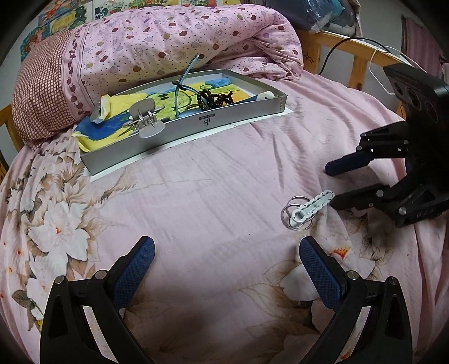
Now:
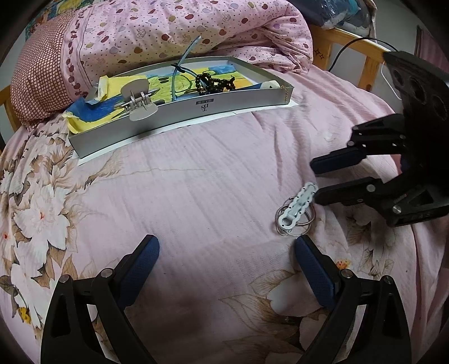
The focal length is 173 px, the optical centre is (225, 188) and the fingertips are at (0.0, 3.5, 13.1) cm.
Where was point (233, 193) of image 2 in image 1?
[241, 197]
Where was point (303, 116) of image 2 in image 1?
[298, 122]
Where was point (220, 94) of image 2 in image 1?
[221, 109]
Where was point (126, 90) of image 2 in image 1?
[134, 109]
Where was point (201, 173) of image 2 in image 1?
[210, 182]
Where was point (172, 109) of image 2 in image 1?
[178, 125]
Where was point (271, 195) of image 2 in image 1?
[275, 197]
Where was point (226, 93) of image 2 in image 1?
[225, 107]
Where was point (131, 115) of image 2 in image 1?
[141, 133]
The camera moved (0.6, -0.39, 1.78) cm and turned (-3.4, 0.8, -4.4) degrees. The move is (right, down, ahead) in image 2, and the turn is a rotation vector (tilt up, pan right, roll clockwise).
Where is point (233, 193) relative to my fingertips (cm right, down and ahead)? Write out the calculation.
Same point in image 1: (241, 197)
Lens distortion: small
Corrected for the turn = (241, 197) rotated by (3.4, -0.8, 4.4) degrees = (238, 188)
Disparity in x = 238 − 233 = 5 px, too small to triangulate
Depth by eye ≈ 13.9 cm
Right of the camera = (x − centre x) × depth / focal length = (233 − 225) × 13.9 / 173 = 0.6 cm
Down from the camera = (y − centre y) × depth / focal length = (193 − 188) × 13.9 / 173 = 0.4 cm
From the fingertips = (right, down, depth) − fingertips = (0.6, 0.4, 13.9) − (0.0, 3.5, 13.1) = (0.6, -3.1, 0.8) cm
If I closed now, would that point be between the fingertips? no
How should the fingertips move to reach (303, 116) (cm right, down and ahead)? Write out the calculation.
Same point in image 1: (298, 122)
Lens distortion: too large to triangulate
Depth by eye ≈ 22.7 cm
Right of the camera ≈ 11.9 cm
Down from the camera ≈ -11.1 cm
From the fingertips = (right, down, depth) − fingertips = (11.9, -11.1, 22.7) − (0.0, 3.5, 13.1) = (11.9, -14.6, 9.6) cm
If I closed now, would that point be between the fingertips? no
